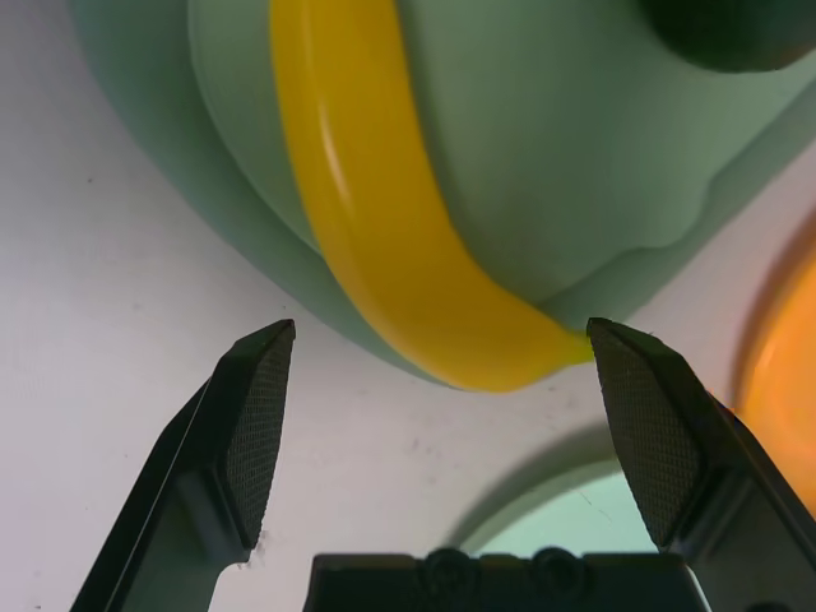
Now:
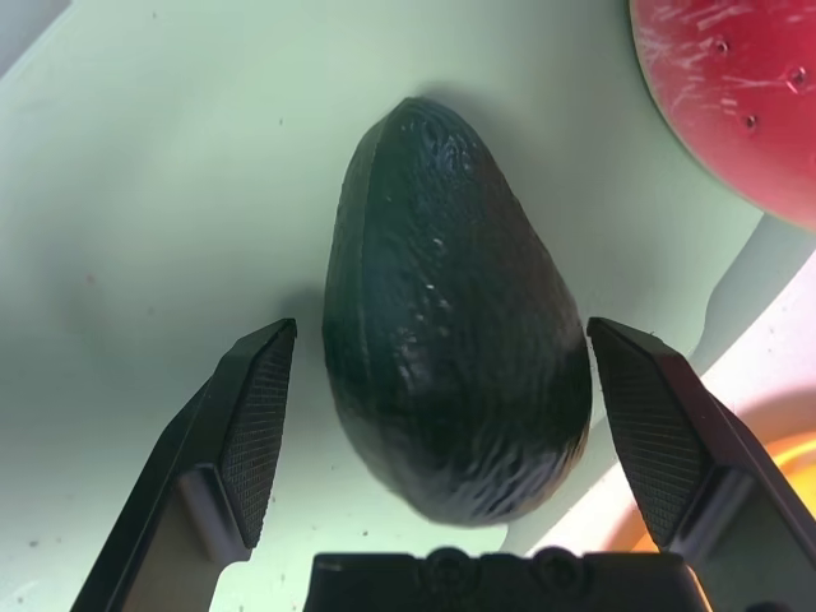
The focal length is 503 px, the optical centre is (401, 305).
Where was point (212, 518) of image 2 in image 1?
on the gripper
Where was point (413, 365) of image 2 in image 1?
out of view
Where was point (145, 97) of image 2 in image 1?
out of view
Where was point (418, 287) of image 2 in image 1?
out of view
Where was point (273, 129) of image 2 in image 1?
out of view
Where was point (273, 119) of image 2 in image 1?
out of view
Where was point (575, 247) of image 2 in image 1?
out of view
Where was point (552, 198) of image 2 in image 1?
out of view
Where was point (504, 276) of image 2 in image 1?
out of view
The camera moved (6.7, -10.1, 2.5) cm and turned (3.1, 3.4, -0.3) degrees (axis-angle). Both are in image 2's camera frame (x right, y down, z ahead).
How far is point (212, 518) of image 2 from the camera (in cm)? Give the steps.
Match in image 1: it moves with the camera, so can't triangulate
Estimated depth ~ 8.2 cm
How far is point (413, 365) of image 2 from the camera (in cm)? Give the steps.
Match in image 1: out of view, so can't triangulate
Estimated depth ~ 10.1 cm
